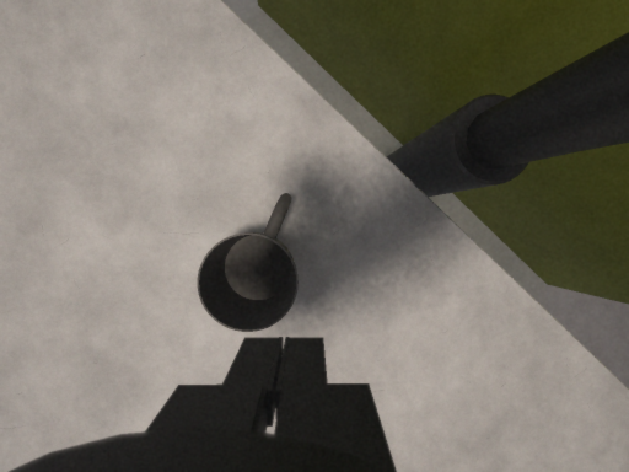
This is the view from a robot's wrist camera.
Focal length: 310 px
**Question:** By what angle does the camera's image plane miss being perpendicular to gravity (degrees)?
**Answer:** 6

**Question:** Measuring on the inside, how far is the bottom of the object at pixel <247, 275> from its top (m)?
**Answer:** 0.079

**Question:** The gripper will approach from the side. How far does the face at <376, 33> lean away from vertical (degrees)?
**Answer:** 0

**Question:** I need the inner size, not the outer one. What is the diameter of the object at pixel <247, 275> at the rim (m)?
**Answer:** 0.071

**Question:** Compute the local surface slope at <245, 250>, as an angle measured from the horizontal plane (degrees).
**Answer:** 0

